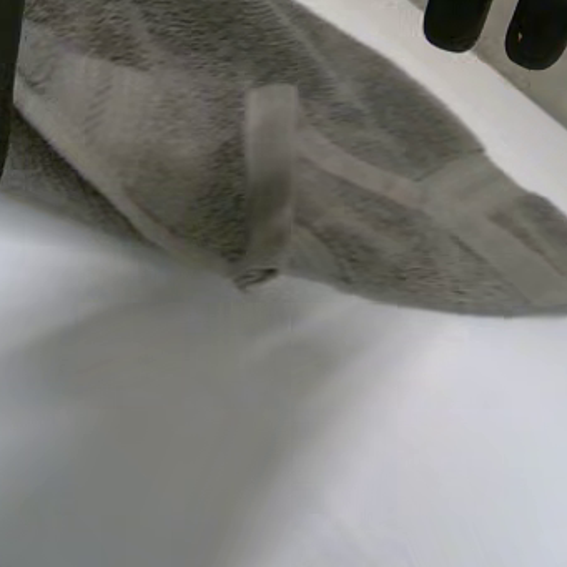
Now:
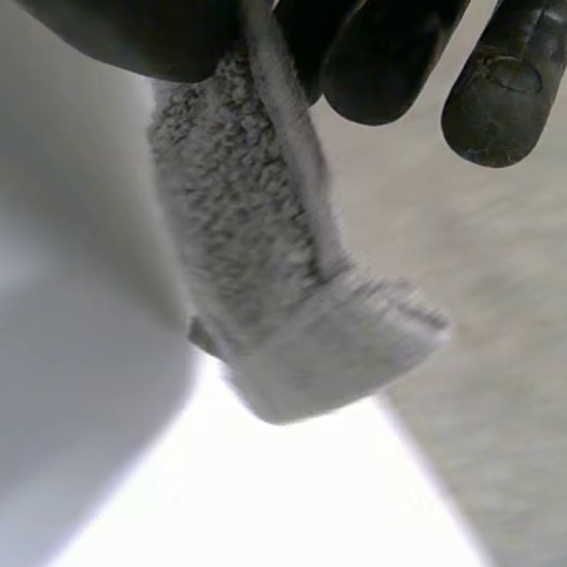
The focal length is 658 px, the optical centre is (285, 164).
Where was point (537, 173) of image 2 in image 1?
out of view
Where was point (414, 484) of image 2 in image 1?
out of view
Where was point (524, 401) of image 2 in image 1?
out of view
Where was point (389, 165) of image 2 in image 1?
out of view
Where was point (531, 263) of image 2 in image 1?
out of view
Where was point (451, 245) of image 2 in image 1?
out of view
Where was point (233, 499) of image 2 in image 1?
out of view
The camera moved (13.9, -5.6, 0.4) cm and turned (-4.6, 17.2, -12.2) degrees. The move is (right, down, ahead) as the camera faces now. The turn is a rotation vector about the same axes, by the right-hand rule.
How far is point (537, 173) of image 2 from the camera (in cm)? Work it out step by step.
Match in image 1: out of view, so can't triangulate
Estimated depth: about 58.8 cm
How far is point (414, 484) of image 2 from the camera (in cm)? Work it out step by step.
Match in image 1: out of view, so can't triangulate
Estimated depth: about 60.8 cm
